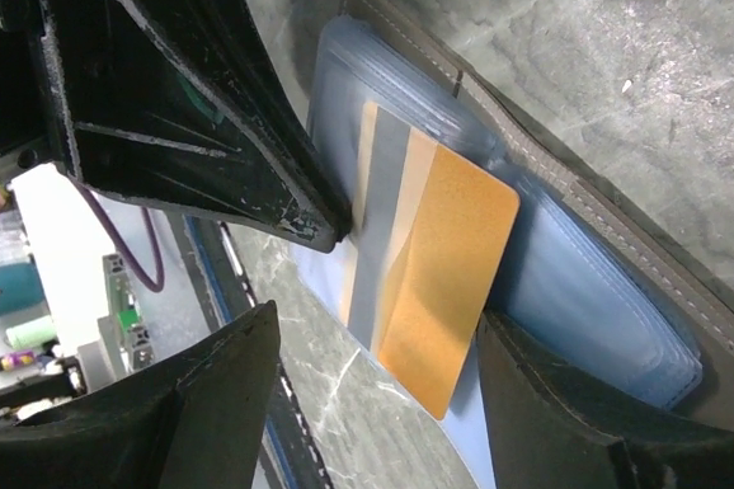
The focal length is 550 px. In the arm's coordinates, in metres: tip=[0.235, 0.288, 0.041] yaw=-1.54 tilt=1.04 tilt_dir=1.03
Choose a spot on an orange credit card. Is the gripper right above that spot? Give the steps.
Orange credit card: at (451, 269)
Going straight down, the gripper lands at: (421, 301)
Offset right in the picture ≈ 0.010 m
Offset up in the picture ≈ 0.015 m
Picture right, in the arm's axes = (cos(yaw), sin(yaw)) = (cos(-1.54), sin(-1.54)) = (0.031, -1.000)
Picture up, in the arm's axes = (-sin(yaw), cos(yaw)) = (1.000, 0.031)
Move = offset right × picture right + offset up × picture up = 0.010 × (0.031, -1.000) + 0.015 × (1.000, 0.031) = (0.015, -0.010) m
New position = tip + move = (0.235, 0.288) + (0.015, -0.010) = (0.250, 0.278) m
Distance to move = √(0.015² + (-0.010)²) = 0.018 m
Lined up (within 0.02 m)? 0.018 < 0.02, so yes
